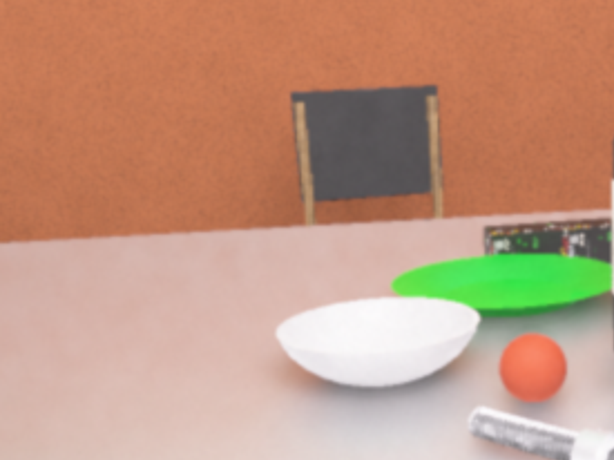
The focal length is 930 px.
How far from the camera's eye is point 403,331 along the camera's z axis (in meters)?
0.647

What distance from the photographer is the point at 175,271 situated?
3.253 ft

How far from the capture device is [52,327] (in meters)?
0.806

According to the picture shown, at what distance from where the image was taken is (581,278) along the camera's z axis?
76.7 cm

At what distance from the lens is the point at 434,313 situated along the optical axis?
64.1 cm

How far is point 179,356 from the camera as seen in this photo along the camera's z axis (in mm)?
688

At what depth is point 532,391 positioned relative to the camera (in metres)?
0.504

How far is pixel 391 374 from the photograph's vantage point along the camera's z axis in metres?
0.550
